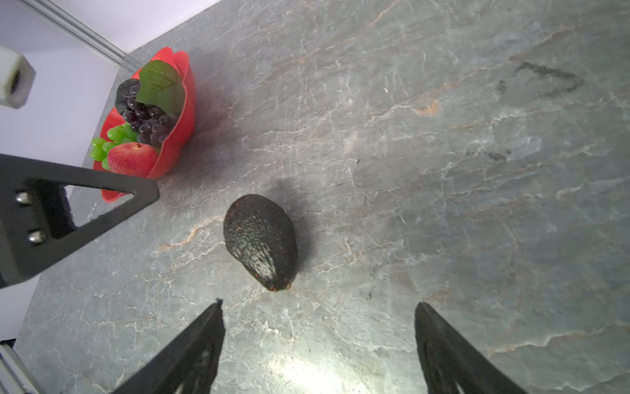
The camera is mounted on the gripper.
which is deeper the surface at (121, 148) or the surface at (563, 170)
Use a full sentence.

Of the surface at (121, 148) and the surface at (563, 170), the one sitting further away is the surface at (121, 148).

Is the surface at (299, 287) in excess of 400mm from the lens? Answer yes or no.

No.

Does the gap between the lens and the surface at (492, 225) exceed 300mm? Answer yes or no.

No.

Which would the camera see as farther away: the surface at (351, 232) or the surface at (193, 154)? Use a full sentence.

Of the surface at (351, 232) and the surface at (193, 154), the one with the larger depth is the surface at (193, 154).

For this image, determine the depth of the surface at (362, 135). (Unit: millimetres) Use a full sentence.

The photo places the surface at (362, 135) at a depth of 224mm.

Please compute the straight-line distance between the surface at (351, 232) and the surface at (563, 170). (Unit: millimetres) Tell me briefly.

Straight-line distance, the surface at (351, 232) to the surface at (563, 170): 154mm.

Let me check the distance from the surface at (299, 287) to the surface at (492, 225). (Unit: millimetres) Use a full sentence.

In the real scene, the surface at (299, 287) and the surface at (492, 225) are separated by 165mm, point to point.

